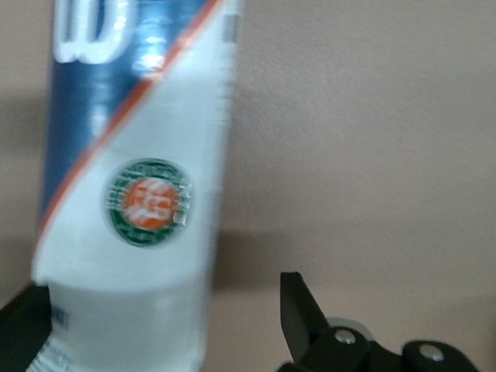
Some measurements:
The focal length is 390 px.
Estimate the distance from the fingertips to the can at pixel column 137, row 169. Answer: About 64 millimetres.
